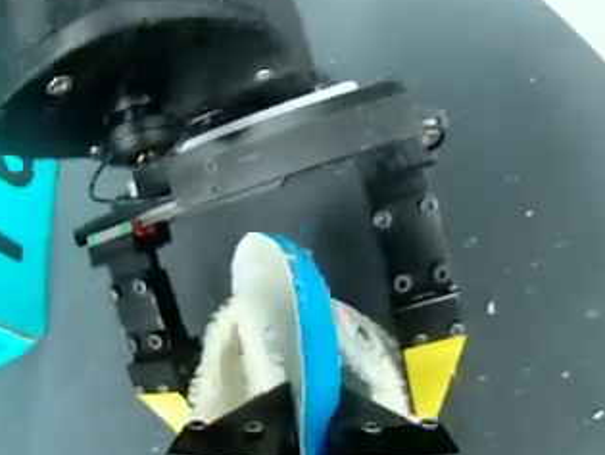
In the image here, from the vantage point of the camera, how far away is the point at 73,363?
0.200 meters

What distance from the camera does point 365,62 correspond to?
22.6cm

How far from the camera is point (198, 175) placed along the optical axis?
0.358 ft

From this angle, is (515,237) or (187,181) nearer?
(187,181)

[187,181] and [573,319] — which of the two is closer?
[187,181]

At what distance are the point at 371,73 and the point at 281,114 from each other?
0.138 meters

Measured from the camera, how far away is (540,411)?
12.4 centimetres

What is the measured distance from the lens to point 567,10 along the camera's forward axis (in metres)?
1.127

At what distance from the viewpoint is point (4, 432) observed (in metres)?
0.196

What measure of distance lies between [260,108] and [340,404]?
0.264ft

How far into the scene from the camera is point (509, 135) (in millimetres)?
177

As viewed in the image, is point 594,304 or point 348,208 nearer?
point 594,304

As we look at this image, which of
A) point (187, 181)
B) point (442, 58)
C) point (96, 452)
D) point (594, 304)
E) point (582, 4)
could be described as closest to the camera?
point (187, 181)

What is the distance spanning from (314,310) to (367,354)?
27 millimetres

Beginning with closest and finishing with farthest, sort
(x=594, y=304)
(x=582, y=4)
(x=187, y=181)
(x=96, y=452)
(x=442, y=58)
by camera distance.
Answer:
1. (x=187, y=181)
2. (x=594, y=304)
3. (x=96, y=452)
4. (x=442, y=58)
5. (x=582, y=4)

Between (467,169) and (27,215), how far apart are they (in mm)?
295

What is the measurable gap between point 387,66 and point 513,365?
0.173m

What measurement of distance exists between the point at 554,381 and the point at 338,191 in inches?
5.03

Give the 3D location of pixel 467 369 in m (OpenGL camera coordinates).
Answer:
(0.063, -0.054, -0.140)

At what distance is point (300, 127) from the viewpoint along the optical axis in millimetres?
104

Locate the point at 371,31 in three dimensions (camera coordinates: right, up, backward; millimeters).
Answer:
(44, 126, -237)

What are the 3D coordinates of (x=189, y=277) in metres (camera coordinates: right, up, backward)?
(-0.057, -0.025, -0.198)

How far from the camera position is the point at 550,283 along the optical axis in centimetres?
14.3
